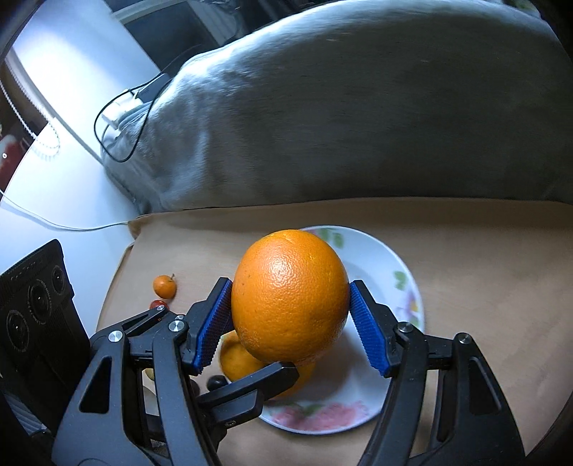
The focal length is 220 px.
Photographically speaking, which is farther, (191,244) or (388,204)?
(191,244)

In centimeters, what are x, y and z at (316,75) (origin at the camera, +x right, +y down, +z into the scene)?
(1.8, -9.7, 11.7)

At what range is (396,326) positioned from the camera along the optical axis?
0.074m

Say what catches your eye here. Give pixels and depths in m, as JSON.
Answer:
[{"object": "glossy floral plate", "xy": [401, 283], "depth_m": 0.143}]

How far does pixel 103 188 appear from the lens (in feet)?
1.242

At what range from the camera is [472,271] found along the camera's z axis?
13.5 centimetres

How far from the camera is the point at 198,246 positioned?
31.5 cm

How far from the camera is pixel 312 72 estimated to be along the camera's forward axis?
116 mm

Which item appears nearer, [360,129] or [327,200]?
[360,129]

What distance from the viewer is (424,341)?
6.2 centimetres

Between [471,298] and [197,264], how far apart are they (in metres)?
0.329

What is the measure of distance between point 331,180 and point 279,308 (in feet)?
0.459

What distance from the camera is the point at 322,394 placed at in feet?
0.445

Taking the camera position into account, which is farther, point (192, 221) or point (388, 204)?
point (192, 221)

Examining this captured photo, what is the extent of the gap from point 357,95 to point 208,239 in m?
0.271

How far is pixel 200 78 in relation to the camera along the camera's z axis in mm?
144

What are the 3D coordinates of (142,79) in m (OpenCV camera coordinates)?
(-0.398, -0.402, 0.400)

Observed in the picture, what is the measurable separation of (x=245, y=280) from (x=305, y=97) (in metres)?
0.123
